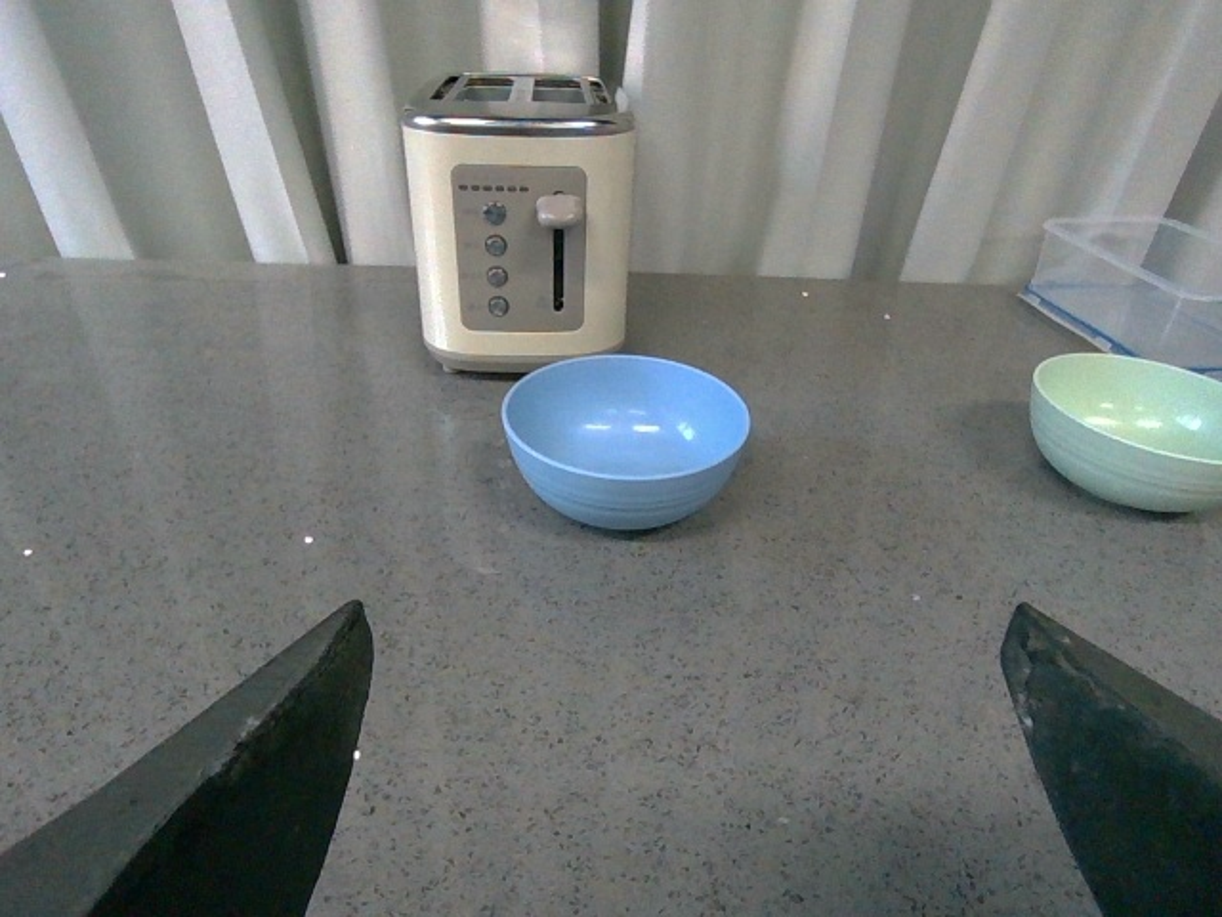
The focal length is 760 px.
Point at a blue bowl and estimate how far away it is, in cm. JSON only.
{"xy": [629, 440], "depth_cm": 47.8}
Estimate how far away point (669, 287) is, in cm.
75.9
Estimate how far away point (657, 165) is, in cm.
71.9
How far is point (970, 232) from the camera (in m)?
0.768
